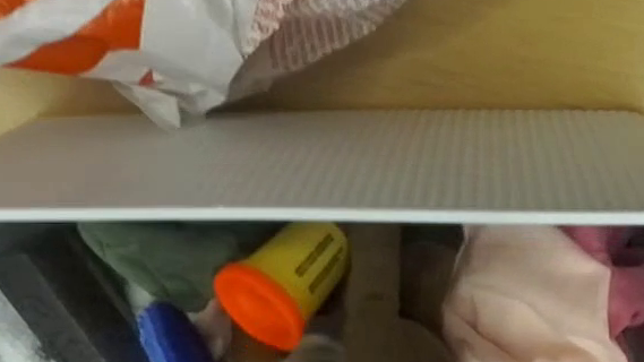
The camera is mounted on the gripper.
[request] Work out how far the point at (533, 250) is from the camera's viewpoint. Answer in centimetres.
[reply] Roughly 39 centimetres.
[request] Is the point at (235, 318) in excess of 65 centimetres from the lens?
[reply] No.
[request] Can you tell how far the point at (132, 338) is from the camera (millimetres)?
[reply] Looks like 474 millimetres.
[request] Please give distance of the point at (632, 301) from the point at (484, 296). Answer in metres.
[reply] About 0.07 metres.
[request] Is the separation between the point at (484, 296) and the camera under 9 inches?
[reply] No.
